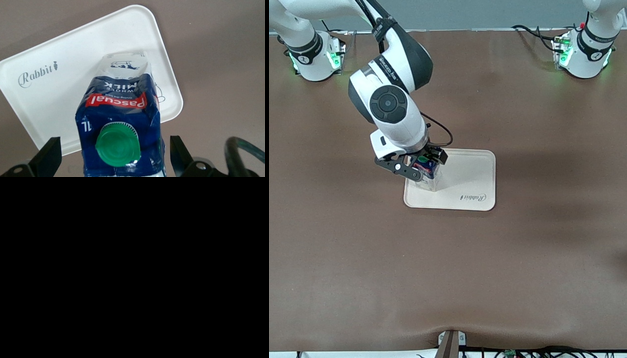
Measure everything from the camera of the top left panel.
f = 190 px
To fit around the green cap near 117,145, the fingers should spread 3.3 cm.
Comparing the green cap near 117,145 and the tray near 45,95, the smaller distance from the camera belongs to the green cap.
